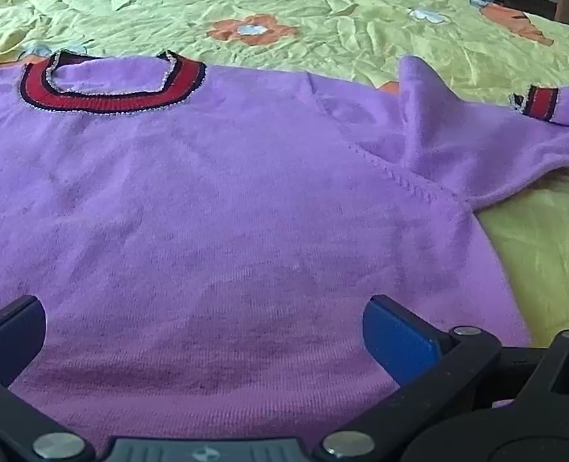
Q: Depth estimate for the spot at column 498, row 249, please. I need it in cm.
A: From where the picture was taken, the spot at column 498, row 249 is about 26 centimeters away.
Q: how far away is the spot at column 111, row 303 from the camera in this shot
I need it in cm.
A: The spot at column 111, row 303 sits 21 centimeters from the camera.
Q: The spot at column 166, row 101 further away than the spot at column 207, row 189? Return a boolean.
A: true
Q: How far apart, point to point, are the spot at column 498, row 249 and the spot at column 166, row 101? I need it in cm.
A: Going straight from the spot at column 498, row 249 to the spot at column 166, row 101 covers 25 centimeters.
